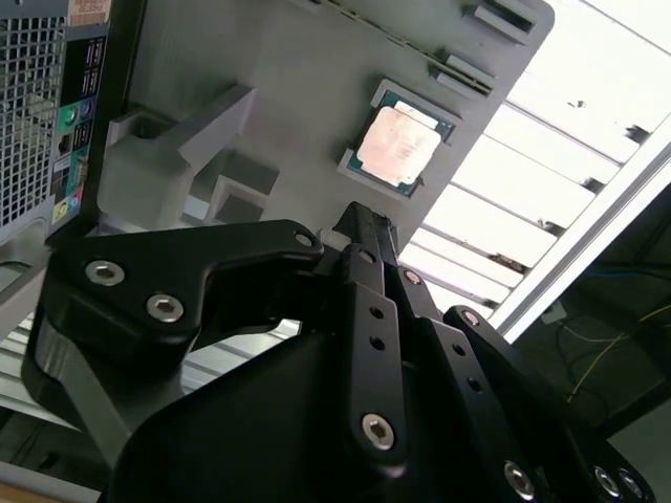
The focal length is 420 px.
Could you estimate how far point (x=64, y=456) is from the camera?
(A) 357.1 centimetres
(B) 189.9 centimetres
(B) 189.9 centimetres
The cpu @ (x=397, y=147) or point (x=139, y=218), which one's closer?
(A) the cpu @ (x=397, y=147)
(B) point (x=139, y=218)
(B) point (x=139, y=218)
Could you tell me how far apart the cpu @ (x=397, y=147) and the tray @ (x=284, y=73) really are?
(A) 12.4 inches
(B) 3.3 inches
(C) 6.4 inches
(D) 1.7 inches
(B) 3.3 inches
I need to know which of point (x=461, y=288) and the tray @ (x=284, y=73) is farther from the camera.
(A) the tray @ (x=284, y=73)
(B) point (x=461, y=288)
(B) point (x=461, y=288)
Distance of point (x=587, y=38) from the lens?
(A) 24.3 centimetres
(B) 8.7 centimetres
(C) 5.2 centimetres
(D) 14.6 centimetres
(A) 24.3 centimetres
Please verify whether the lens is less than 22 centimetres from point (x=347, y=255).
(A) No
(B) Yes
(B) Yes
